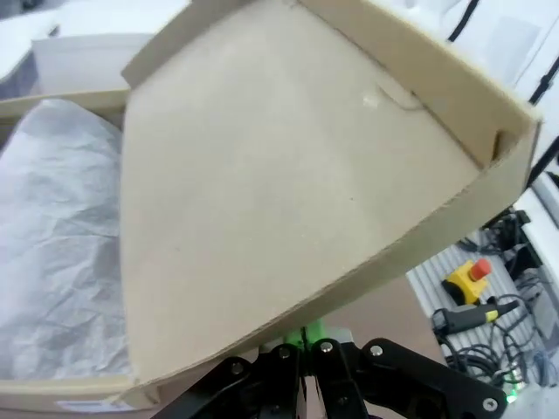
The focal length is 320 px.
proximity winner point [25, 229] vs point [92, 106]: point [25, 229]
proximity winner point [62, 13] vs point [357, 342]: point [357, 342]
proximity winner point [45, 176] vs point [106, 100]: point [45, 176]
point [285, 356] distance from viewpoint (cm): 10.2
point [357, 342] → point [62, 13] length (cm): 82.9
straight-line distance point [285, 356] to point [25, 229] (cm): 25.2
